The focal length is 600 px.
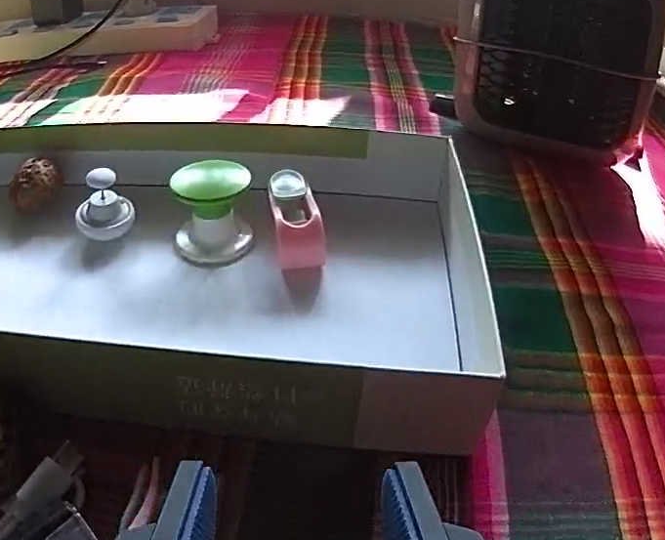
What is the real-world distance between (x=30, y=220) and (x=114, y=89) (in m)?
0.178

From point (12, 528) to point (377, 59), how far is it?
44.6 centimetres

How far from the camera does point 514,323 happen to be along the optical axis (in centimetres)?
22.4

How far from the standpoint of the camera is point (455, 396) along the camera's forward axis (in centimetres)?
15.5

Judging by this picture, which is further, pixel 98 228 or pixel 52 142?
pixel 52 142

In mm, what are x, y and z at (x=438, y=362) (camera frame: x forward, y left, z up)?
(203, -37, -31)

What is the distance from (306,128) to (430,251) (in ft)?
0.256

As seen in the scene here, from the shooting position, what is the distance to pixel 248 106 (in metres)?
0.377

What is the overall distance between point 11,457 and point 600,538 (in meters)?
0.170

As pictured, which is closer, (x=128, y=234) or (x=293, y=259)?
(x=293, y=259)

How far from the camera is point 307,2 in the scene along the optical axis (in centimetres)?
58.6

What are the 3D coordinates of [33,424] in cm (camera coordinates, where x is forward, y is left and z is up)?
(17.0, 9.5, -4.8)

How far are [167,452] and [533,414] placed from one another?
0.119 metres

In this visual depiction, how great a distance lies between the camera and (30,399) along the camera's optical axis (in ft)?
0.556

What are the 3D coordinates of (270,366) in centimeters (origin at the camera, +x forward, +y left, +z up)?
(15.2, 1.6, -2.5)

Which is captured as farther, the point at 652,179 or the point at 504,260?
the point at 652,179

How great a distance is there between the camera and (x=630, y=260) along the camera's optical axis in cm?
26.7

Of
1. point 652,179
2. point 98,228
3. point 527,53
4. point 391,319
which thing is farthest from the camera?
point 652,179

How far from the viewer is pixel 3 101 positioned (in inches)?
15.85

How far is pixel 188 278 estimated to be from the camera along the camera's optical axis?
0.233 metres

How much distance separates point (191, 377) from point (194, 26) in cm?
40.4

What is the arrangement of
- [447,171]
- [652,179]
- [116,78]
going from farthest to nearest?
[116,78], [652,179], [447,171]

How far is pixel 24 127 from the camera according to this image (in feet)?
0.888
